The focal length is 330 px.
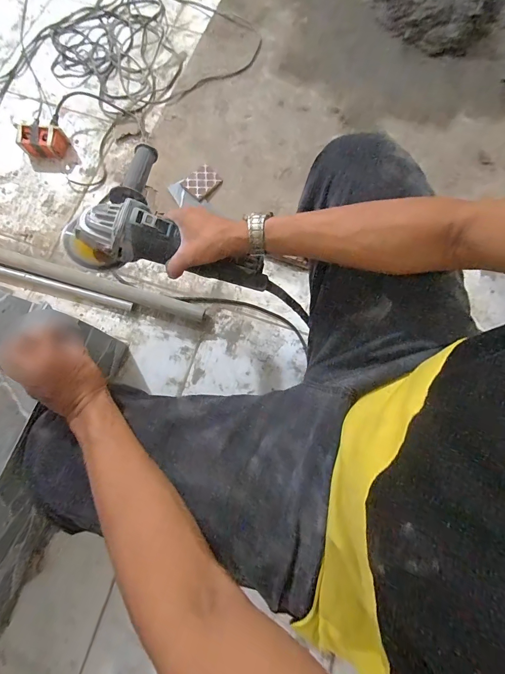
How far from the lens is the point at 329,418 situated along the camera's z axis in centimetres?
41.3

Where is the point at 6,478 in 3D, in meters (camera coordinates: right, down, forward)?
(-0.321, 0.181, 0.429)

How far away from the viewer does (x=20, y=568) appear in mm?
586

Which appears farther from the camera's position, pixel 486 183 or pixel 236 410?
pixel 486 183

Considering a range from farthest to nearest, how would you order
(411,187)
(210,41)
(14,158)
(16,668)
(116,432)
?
(210,41), (14,158), (16,668), (411,187), (116,432)

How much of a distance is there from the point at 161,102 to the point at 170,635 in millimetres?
1053

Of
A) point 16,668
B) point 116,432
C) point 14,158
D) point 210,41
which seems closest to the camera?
point 116,432

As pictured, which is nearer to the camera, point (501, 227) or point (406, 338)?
point (501, 227)

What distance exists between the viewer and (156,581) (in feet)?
0.913

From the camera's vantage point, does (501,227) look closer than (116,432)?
Yes

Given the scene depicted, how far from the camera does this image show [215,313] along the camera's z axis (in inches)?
30.39

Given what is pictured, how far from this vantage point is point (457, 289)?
445 mm

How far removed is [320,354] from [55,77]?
3.439 feet

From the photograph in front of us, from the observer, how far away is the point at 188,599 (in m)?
0.269

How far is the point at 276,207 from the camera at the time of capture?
30.71 inches

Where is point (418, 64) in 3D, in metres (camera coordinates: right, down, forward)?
(0.470, -0.781, 0.918)

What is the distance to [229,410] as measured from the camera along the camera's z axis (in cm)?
46.8

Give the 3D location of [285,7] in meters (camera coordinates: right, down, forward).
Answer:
(0.097, -0.968, 0.890)

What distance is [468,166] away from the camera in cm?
89.1

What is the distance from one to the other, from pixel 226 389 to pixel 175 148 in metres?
0.611

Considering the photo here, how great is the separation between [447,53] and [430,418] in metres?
1.147

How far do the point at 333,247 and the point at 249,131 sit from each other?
62.0cm

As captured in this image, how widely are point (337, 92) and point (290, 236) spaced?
30.28 inches
